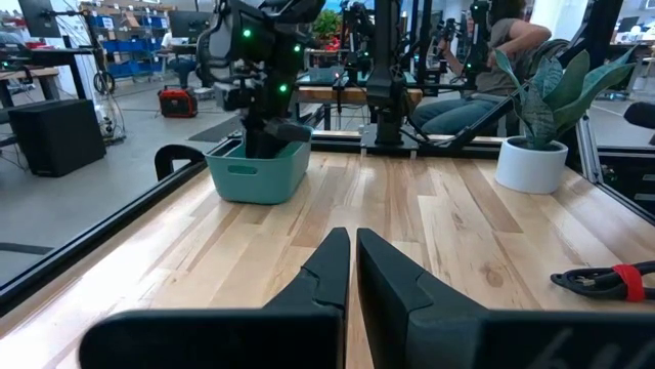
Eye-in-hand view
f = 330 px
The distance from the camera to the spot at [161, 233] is 44.1 cm.
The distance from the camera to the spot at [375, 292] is 7.7 cm.
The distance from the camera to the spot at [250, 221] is 46.6 cm.
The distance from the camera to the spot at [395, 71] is 66.0 cm.
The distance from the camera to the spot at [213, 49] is 44.7 cm.
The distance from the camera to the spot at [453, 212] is 48.8 cm.
